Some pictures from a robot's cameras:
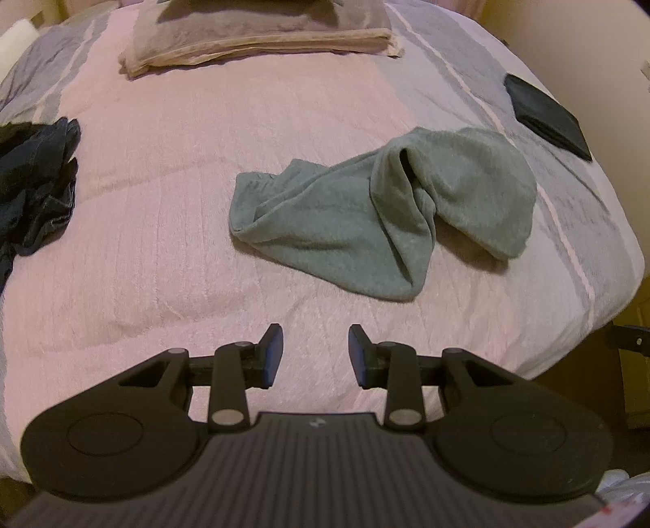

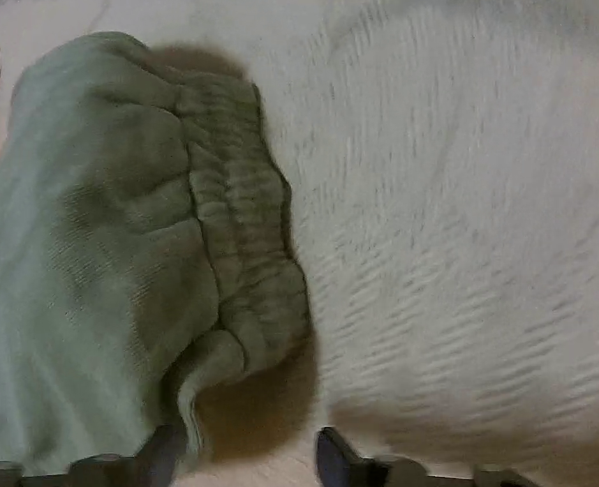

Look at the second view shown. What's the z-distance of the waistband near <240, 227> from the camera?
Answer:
About 21.8 cm from the camera.
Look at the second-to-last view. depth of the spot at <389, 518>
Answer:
It's 3.6 cm away.
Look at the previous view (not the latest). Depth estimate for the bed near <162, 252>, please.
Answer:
Around 41.3 cm.
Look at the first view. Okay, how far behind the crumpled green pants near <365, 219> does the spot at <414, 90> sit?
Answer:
23.1 cm, approximately.
